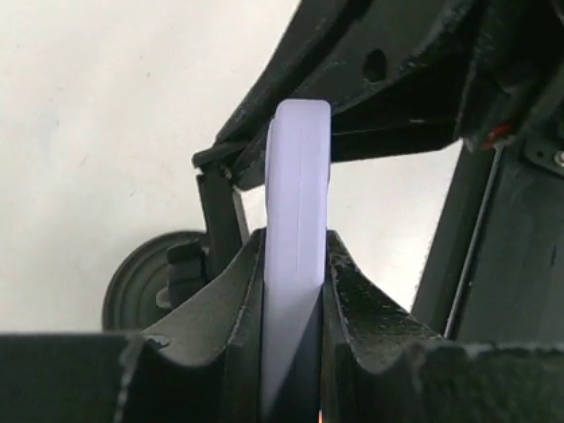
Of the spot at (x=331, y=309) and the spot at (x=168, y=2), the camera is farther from the spot at (x=168, y=2).
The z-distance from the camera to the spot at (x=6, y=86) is 39.4 cm.
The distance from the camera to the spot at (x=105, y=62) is 41.2 cm.
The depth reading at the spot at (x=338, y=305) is 9.2 cm.
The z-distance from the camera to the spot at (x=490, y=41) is 12.0 cm.
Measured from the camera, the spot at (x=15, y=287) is 36.1 cm away.
